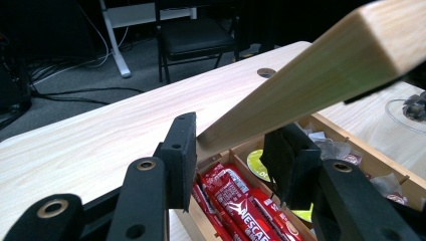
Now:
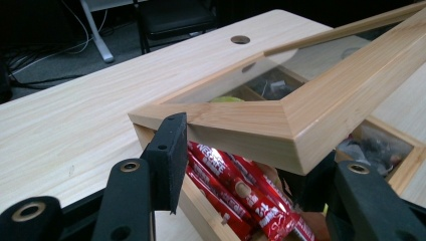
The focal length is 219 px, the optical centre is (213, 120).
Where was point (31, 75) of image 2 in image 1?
[51, 86]
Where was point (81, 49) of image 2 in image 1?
[100, 63]
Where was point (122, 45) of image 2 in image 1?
[139, 61]
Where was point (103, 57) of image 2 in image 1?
[121, 72]
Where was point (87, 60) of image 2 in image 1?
[105, 74]
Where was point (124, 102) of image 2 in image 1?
[149, 138]
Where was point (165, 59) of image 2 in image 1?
[190, 91]
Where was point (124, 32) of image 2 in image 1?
[142, 48]
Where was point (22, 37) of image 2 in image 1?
[47, 50]
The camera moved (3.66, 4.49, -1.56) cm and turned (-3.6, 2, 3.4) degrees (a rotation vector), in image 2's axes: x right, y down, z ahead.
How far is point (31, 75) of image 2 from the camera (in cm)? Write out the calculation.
Match in image 1: (51, 86)
Lens distortion: small
Corrected for the turn = (51, 86) rotated by (3.6, -2, -3.4) degrees = (35, 81)
Parallax in y = 81 - 75 = 6 px, too small to triangulate
Estimated depth ~ 151.5 cm
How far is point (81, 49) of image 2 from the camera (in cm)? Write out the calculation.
Match in image 1: (100, 63)
Lens distortion: small
Corrected for the turn = (100, 63) rotated by (3.6, -2, -3.4) degrees = (84, 54)
Parallax in y = 54 - 49 = 5 px, too small to triangulate
Estimated depth ~ 174.3 cm
